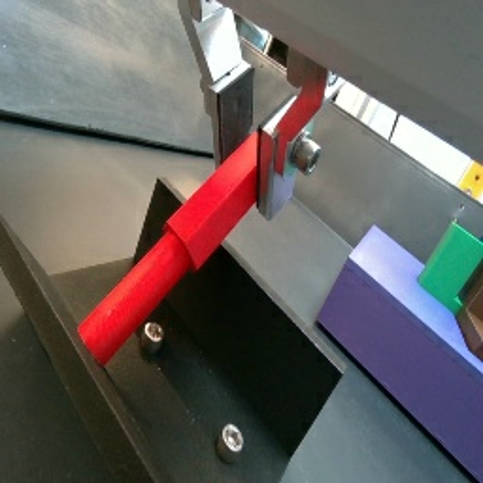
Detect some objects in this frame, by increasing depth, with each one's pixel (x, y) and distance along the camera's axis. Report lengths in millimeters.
1. metal bolt: [306, 153], 115 mm
2. metal bolt: [231, 440], 120 mm
3. metal bolt: [151, 336], 134 mm
4. purple block: [376, 306], 226 mm
5. green block: [457, 253], 278 mm

